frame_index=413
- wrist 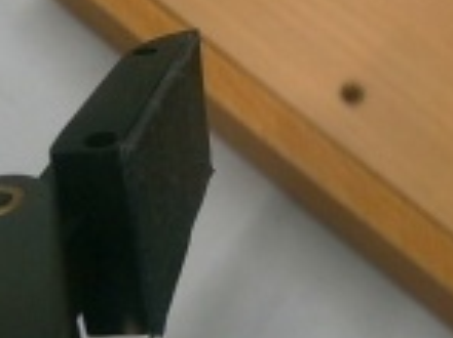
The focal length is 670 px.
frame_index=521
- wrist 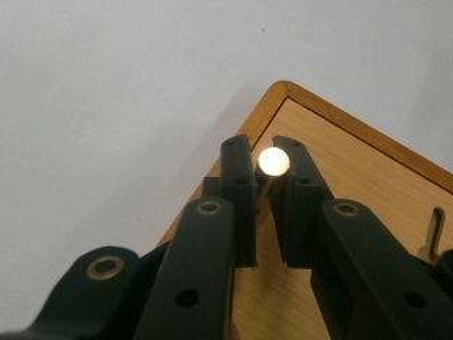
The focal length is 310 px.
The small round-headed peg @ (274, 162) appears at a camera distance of 8.9 cm.
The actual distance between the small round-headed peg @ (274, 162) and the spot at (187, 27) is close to 11.0 cm.
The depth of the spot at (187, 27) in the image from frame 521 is 16.3 cm.
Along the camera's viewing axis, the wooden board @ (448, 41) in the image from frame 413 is 14.3 cm out.
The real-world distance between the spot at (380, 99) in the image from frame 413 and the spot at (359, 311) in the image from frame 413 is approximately 4.6 cm.
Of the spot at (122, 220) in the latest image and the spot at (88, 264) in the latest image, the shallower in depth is the spot at (88, 264) in the latest image.
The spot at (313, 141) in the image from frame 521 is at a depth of 13.5 cm.
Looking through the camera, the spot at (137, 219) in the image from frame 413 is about 7.6 cm away.
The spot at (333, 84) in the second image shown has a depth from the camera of 17.1 cm.
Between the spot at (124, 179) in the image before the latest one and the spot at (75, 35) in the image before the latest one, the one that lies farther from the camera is the spot at (75, 35) in the image before the latest one.
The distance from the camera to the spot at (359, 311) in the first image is 14.4 cm.
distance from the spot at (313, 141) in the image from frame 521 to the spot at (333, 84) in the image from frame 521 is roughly 5.5 cm
